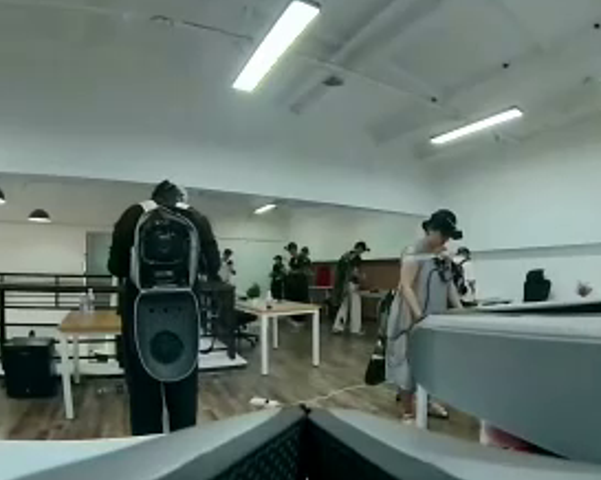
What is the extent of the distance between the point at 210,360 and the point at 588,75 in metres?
5.447

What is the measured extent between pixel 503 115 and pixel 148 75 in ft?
12.882

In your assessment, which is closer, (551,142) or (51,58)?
(51,58)

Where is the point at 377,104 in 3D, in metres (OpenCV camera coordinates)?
(1.021, -1.811, 4.199)

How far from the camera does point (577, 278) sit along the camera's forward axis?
3543 mm

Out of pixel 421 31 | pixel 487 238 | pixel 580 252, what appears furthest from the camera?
pixel 487 238

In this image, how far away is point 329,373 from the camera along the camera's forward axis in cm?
351.9

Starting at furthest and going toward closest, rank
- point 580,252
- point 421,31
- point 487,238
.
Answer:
point 487,238 → point 580,252 → point 421,31

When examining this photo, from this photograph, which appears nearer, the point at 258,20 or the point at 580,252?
the point at 258,20

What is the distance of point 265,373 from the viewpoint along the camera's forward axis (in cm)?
346.7

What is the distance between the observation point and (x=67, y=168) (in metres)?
3.003

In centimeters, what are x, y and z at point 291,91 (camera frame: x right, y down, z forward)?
(-11.4, -188.9, 402.2)

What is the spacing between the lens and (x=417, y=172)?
5438 mm

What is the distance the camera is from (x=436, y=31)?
106.92 inches

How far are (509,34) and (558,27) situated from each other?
1.519 feet

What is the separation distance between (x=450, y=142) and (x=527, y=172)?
1265 millimetres

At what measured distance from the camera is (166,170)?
353.1cm

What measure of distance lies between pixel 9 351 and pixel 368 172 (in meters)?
4.834

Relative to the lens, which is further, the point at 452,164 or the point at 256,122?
the point at 452,164

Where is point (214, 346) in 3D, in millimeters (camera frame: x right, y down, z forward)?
(-1128, 1400, 4171)

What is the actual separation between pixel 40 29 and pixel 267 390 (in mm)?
4270

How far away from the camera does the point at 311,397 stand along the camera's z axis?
2.844 m

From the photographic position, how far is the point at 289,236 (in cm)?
602.2
